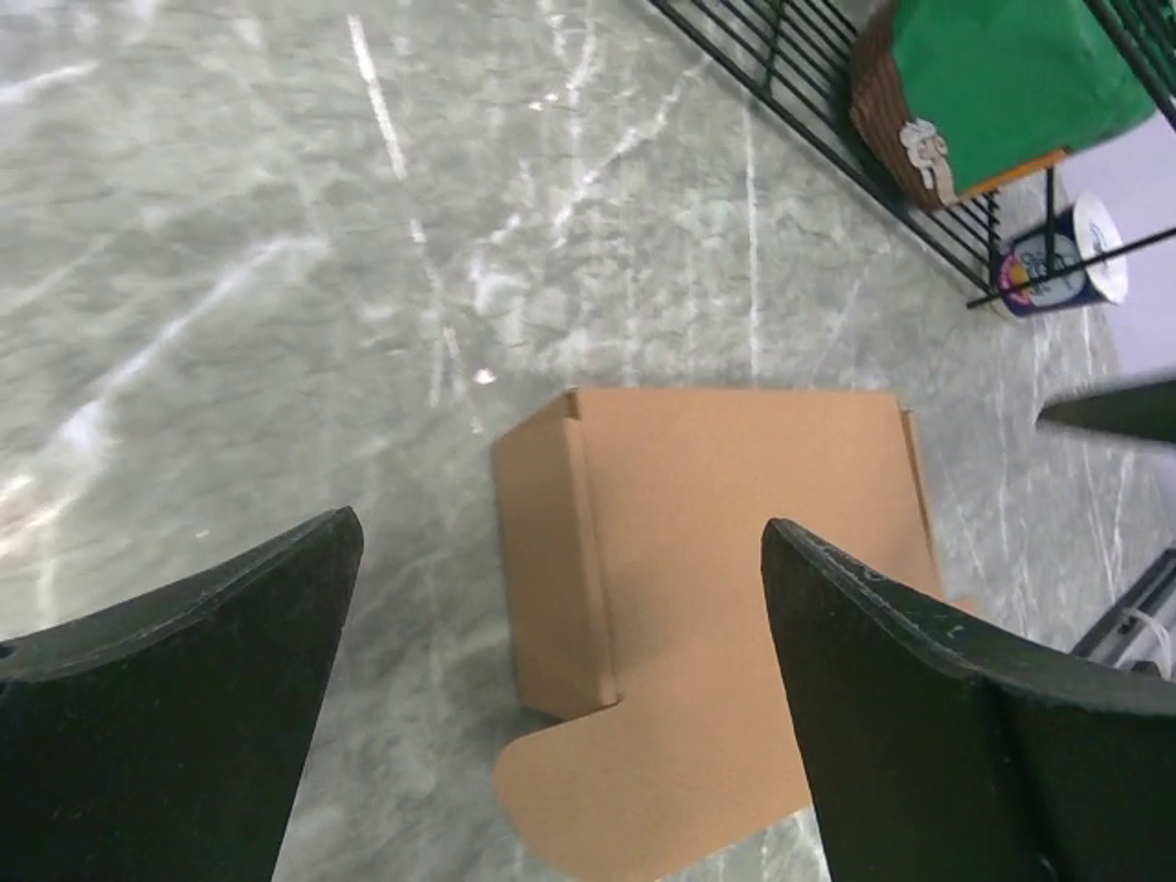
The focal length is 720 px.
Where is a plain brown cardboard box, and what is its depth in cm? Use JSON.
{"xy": [638, 495], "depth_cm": 22.0}
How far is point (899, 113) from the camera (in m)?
0.381
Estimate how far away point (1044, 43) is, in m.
0.329
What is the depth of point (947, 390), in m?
0.434
